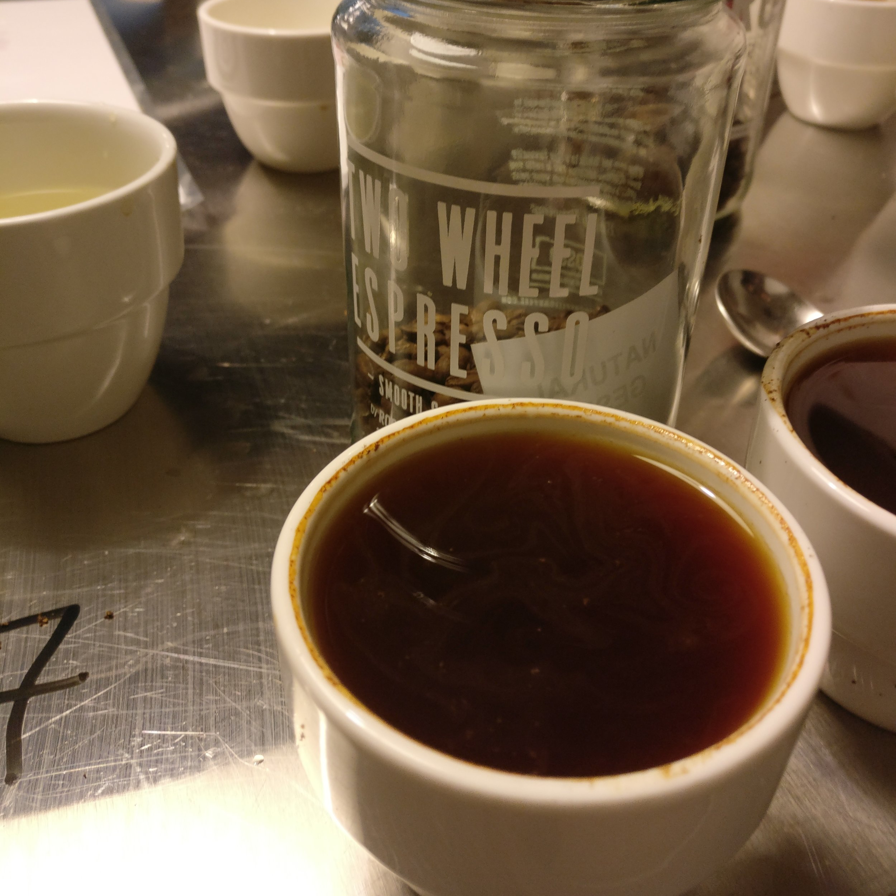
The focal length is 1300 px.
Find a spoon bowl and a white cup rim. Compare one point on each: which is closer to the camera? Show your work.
Spoon bowl: pixel (761, 309), depth: about 45.0 cm
White cup rim: pixel (527, 784), depth: about 22.5 cm
Depths: 22.5 < 45.0
Closer to the camera: white cup rim
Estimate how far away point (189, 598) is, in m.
0.358
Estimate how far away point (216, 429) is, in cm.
41.9
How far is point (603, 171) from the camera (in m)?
0.317
